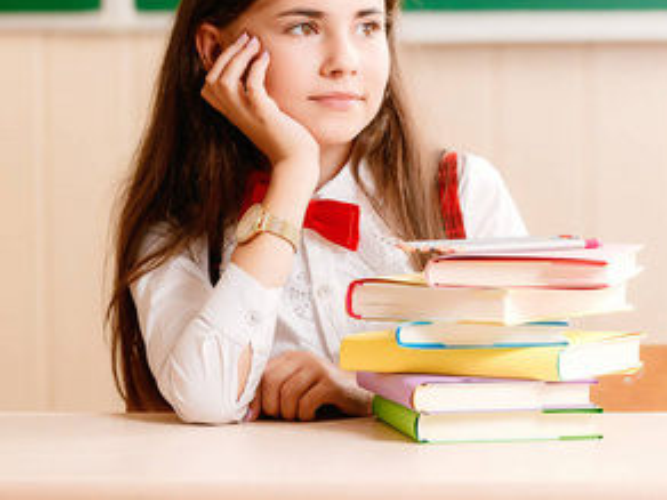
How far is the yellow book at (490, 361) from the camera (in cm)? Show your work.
Edges: (339, 354), (641, 358)
True span ≈ 26.0 cm
Span in pixels = √((641 - 339)² + (358 - 354)²) = 302 px
Focal length ≈ 2270 px
Depth = focal length × true span / span in pixels = 2270 × 26.0 / 302 = 195.4 cm
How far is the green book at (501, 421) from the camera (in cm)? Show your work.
Edges: (376, 418), (601, 430)
True span ≈ 19.1 cm
Span in pixels = √((601 - 376)² + (430 - 418)²) = 225 px
Depth = focal length × true span / span in pixels = 2270 × 19.1 / 225 = 192.7 cm
